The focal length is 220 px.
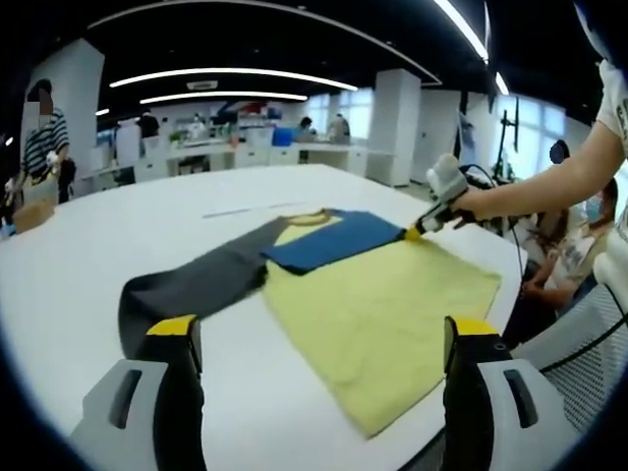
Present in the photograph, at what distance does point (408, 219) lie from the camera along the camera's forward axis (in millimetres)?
552

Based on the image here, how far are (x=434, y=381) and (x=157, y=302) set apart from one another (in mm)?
332

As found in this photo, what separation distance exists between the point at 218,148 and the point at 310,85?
182.46 inches

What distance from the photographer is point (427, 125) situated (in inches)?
160.24

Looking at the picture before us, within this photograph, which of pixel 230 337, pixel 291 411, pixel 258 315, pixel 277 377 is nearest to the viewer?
pixel 291 411

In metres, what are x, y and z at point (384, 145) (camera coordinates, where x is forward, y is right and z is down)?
(4.115, 1.477, -1.887)

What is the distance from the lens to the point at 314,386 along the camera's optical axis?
0.164m

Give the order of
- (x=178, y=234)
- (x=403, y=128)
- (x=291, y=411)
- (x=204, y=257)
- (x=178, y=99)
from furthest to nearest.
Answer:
(x=178, y=99) → (x=403, y=128) → (x=178, y=234) → (x=204, y=257) → (x=291, y=411)

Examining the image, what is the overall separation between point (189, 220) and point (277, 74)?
17.465ft

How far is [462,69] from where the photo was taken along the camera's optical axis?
258.4 centimetres

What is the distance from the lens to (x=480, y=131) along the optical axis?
3.151 m

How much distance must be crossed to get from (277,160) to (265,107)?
393.5cm

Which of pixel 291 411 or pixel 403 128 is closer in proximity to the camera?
pixel 291 411

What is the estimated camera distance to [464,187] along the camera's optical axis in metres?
0.320

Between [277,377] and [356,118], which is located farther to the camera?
[356,118]

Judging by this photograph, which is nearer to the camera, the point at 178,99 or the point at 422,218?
the point at 422,218

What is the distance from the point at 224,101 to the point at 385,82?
4343 mm

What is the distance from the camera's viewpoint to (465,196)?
1.053ft

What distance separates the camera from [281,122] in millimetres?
5433

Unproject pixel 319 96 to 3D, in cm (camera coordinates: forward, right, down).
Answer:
(548.0, 12.0, -414.7)

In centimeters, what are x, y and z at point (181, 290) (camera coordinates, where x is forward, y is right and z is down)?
(24.9, -18.2, 7.6)

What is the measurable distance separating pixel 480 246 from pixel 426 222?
0.210 meters

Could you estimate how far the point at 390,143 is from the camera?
3.981 meters
